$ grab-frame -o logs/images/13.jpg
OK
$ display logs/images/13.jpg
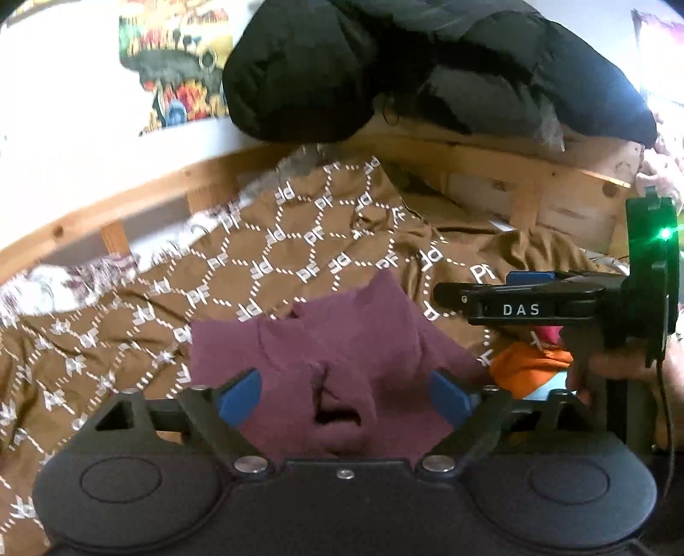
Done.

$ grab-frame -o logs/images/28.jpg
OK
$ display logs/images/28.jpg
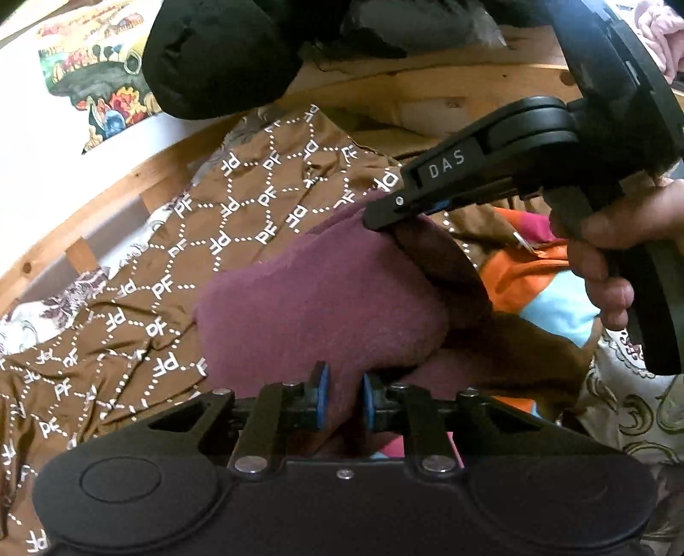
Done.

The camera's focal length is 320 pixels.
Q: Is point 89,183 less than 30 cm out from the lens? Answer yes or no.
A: no
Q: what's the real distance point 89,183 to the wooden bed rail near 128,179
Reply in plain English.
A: A straight line from point 89,183 to the wooden bed rail near 128,179 would be 10.2 cm long.
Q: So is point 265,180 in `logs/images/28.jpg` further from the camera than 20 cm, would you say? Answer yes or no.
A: yes
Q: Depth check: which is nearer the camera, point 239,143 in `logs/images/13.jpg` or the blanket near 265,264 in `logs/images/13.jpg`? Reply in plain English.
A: For point 239,143 in `logs/images/13.jpg` versus the blanket near 265,264 in `logs/images/13.jpg`, closer to the camera is the blanket near 265,264 in `logs/images/13.jpg`.
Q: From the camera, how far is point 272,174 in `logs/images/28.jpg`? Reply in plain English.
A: The distance between the lens and point 272,174 in `logs/images/28.jpg` is 44.4 cm.
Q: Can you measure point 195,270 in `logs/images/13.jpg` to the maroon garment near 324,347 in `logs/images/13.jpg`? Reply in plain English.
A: Straight-line distance, point 195,270 in `logs/images/13.jpg` to the maroon garment near 324,347 in `logs/images/13.jpg`: 23.7 cm.
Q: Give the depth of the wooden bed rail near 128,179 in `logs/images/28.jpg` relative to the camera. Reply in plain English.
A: Looking through the camera, the wooden bed rail near 128,179 in `logs/images/28.jpg` is about 46.9 cm away.
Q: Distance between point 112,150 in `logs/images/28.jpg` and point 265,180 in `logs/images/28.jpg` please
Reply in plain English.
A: Straight-line distance, point 112,150 in `logs/images/28.jpg` to point 265,180 in `logs/images/28.jpg`: 37.3 cm.
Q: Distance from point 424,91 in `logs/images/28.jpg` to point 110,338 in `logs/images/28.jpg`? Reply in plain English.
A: A straight line from point 110,338 in `logs/images/28.jpg` to point 424,91 in `logs/images/28.jpg` would be 58.7 cm long.
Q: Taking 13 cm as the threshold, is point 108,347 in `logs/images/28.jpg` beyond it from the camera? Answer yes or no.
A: yes
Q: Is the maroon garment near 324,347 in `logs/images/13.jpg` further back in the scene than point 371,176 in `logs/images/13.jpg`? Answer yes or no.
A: no
